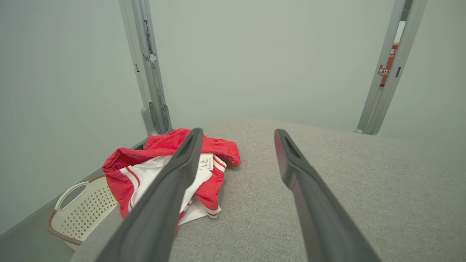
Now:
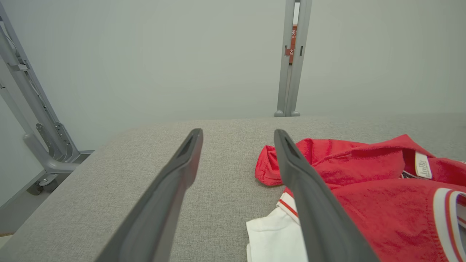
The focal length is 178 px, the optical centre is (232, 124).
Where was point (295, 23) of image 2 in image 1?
[396, 42]
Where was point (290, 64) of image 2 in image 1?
[382, 85]
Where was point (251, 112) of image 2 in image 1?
[328, 125]
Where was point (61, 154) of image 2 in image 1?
[159, 128]
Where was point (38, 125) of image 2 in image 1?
[150, 103]
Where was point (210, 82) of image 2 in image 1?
[294, 91]
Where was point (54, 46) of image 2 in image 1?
[177, 46]
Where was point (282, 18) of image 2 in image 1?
[383, 39]
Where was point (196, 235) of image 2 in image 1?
[294, 203]
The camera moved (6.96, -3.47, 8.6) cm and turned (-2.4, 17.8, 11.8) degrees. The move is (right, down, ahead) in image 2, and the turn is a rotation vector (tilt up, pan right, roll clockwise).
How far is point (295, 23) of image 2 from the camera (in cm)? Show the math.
Match in image 1: (396, 42)
Lens distortion: too large to triangulate
Estimated depth ≈ 60.6 cm
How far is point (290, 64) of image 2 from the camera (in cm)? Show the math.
Match in image 1: (382, 85)
Lens distortion: small
Without the rotation = (382, 85) rotated by (2.4, -17.8, -11.8) degrees = (297, 64)
Shift in x = 297 - 290 = 7 px, too small to triangulate
Estimated depth ≈ 67.5 cm
